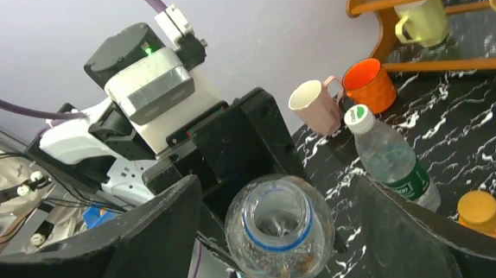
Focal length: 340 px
Q: Determine whether the cap at (x=359, y=119) is narrower than 3 inches. (Y/N)
A: Y
Q: What's the distance to the bottle at (x=482, y=213) from the camera position (inches)? No need to be exact. Leave out the unit.
A: 14
